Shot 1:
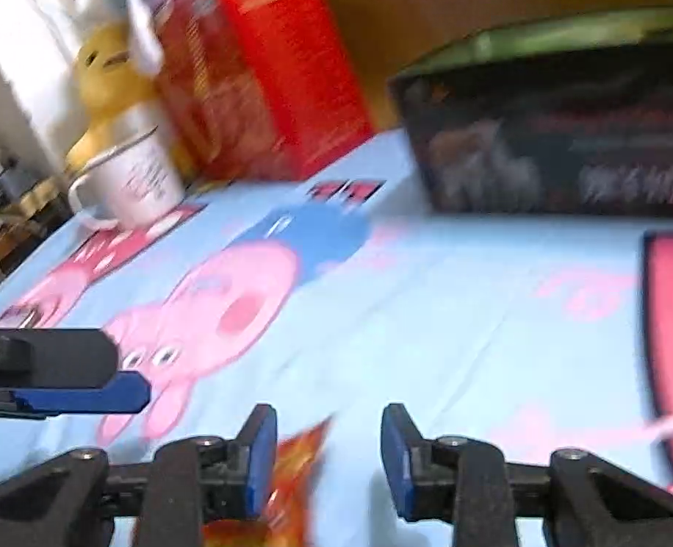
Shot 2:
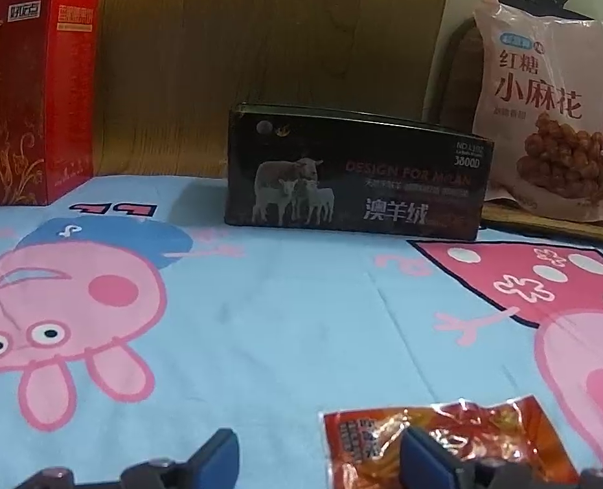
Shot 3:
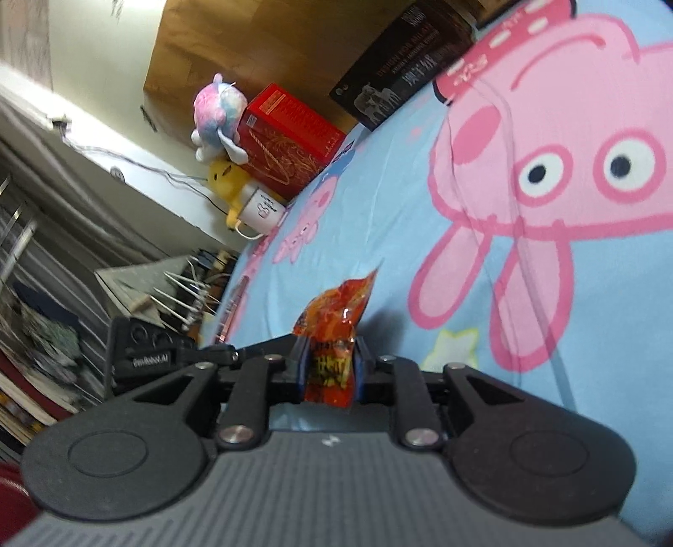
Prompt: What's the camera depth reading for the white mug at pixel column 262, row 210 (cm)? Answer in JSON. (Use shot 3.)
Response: {"estimate_cm": 67.4}

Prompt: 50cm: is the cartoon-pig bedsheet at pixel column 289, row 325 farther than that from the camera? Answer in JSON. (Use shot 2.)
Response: {"estimate": false}

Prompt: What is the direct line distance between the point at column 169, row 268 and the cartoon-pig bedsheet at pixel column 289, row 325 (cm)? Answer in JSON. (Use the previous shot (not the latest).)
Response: {"estimate_cm": 8.8}

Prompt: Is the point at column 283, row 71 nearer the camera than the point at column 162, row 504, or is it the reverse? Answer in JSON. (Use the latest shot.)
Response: {"estimate": "point at column 162, row 504"}

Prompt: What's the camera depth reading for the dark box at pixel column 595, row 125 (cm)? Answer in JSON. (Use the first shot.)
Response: {"estimate_cm": 21.8}

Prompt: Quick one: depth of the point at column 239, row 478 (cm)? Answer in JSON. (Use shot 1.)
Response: {"estimate_cm": 9.2}

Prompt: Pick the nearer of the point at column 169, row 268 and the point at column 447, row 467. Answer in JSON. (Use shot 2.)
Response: {"estimate": "point at column 447, row 467"}

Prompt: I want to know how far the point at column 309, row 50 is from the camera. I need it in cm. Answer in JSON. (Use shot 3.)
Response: {"estimate_cm": 49.8}

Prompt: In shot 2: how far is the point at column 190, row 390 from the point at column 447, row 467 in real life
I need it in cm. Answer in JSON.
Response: {"estimate_cm": 10.9}

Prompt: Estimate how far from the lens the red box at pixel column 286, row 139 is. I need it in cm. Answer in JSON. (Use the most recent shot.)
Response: {"estimate_cm": 56.2}

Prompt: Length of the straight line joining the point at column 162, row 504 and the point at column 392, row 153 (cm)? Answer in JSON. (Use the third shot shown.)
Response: {"estimate_cm": 30.0}

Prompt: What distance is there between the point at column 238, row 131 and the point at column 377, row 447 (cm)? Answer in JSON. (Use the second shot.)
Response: {"estimate_cm": 24.0}

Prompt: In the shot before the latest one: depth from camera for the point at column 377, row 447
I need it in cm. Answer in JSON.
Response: {"estimate_cm": 15.9}

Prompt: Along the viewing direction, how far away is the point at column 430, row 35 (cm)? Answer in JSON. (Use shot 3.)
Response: {"estimate_cm": 26.9}

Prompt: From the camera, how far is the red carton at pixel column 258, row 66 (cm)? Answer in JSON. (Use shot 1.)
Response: {"estimate_cm": 41.9}

